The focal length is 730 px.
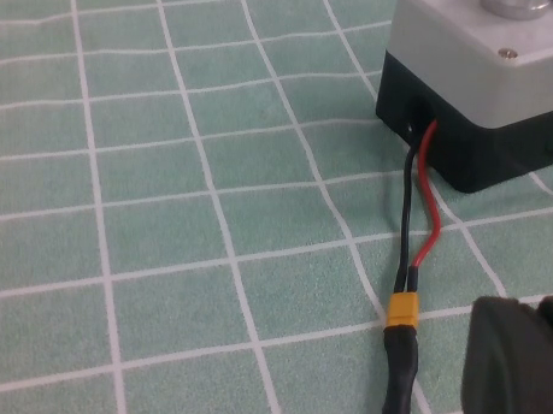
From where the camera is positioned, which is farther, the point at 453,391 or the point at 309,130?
the point at 309,130

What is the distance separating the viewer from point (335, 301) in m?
0.271

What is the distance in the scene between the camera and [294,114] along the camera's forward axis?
1.160ft

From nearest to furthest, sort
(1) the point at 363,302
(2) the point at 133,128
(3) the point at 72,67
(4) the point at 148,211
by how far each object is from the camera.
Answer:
(1) the point at 363,302
(4) the point at 148,211
(2) the point at 133,128
(3) the point at 72,67

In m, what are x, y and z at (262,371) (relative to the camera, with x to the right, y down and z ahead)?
(-0.005, 0.056, 0.248)

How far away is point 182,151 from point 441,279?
0.128m

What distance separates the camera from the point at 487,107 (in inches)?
11.48

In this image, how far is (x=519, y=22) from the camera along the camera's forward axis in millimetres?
298

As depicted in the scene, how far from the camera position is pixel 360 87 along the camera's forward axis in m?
0.373

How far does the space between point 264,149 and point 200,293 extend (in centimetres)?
8.8

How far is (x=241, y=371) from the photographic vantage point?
0.248m

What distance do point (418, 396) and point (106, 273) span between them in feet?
0.397

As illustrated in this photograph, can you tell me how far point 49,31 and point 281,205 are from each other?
7.21 inches

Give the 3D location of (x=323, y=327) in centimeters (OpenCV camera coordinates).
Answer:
(1.7, 4.3, 26.2)

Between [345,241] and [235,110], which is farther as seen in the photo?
[235,110]

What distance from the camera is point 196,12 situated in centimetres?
42.0

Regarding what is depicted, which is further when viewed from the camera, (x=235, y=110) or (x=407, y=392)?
(x=235, y=110)

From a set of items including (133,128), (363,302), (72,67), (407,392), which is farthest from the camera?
(72,67)

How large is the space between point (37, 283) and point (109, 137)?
0.292 ft

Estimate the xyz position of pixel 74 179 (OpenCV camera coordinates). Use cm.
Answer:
(-8.7, -1.2, 31.2)

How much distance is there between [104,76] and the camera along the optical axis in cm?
36.9

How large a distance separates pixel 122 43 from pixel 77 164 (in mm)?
101

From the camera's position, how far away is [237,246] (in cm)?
28.9
